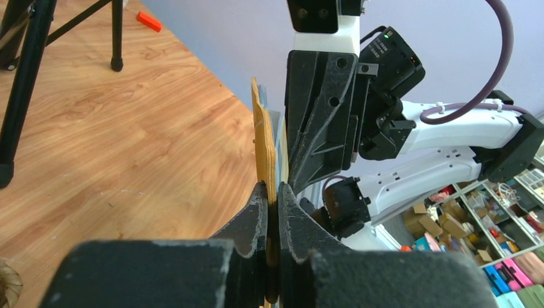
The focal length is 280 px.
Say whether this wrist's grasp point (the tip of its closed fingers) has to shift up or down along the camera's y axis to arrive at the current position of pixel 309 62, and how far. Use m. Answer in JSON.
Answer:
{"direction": "up", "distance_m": 0.095}

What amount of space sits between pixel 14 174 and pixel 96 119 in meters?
0.13

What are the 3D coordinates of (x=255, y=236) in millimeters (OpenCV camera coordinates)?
(-6, 23, 80)

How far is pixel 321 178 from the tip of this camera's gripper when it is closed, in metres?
0.09

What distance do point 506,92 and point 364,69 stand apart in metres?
0.63

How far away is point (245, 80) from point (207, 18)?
0.18 m

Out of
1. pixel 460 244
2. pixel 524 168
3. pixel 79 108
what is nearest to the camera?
pixel 79 108

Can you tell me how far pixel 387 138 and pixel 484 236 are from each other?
480.7cm

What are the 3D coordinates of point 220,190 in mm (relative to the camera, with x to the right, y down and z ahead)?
(-96, 57, 471)

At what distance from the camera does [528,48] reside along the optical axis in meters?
0.60

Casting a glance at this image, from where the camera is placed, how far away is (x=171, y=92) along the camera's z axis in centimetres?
54.3

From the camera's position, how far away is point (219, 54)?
73.8 centimetres

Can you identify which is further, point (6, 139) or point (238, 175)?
point (238, 175)

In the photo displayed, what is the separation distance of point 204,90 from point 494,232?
4.74 meters

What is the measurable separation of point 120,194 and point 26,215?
91 millimetres

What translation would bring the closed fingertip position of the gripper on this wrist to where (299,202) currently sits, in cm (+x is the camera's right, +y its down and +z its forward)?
(5.3, 8.7, 48.4)

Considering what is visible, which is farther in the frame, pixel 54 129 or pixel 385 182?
pixel 385 182

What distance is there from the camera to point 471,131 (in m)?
0.39

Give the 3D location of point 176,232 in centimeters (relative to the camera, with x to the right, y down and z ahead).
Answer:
(-13.1, 9.9, 36.1)

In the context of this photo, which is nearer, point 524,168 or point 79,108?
point 79,108

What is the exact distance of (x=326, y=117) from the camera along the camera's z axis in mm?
213

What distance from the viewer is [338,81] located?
8.61 inches

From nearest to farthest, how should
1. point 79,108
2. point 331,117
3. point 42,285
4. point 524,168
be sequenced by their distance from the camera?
point 331,117 < point 42,285 < point 79,108 < point 524,168

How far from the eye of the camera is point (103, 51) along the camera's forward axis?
472mm

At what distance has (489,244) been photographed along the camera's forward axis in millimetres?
3858

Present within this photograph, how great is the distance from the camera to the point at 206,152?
50.7cm

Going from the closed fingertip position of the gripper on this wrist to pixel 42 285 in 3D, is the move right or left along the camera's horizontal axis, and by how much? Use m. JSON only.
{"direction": "left", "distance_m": 0.200}
